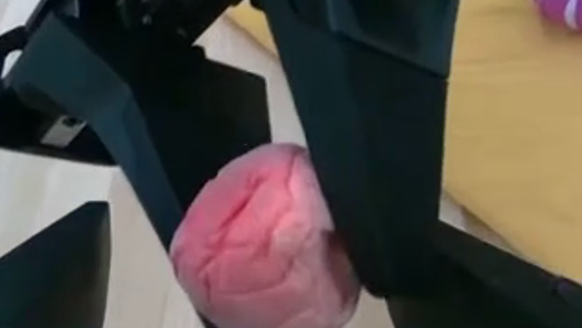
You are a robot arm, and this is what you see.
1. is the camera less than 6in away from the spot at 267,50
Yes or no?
no
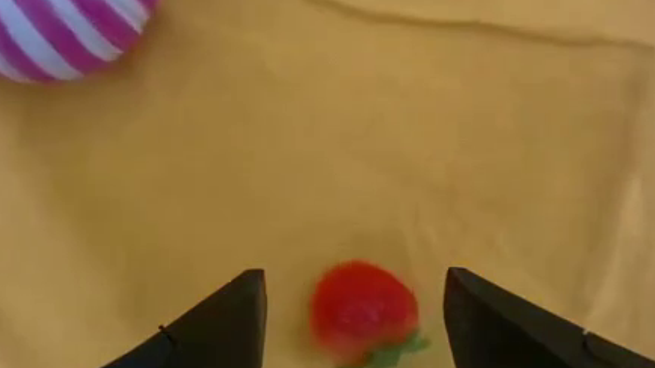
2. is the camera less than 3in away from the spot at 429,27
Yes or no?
no
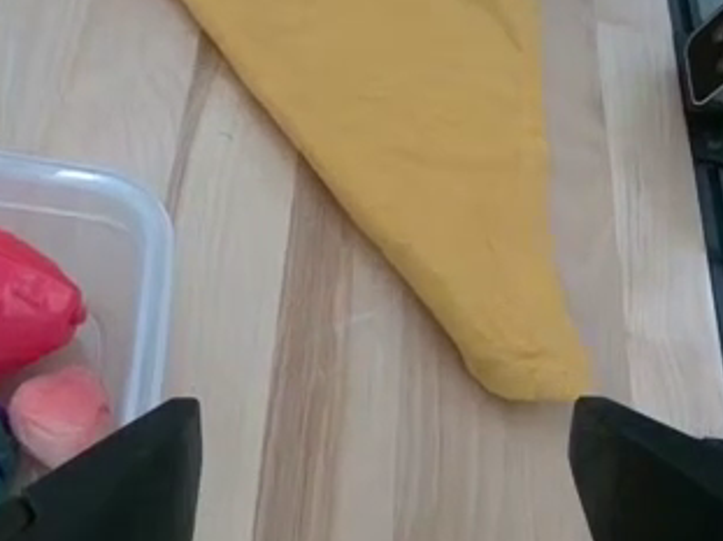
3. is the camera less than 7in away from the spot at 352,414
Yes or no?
no
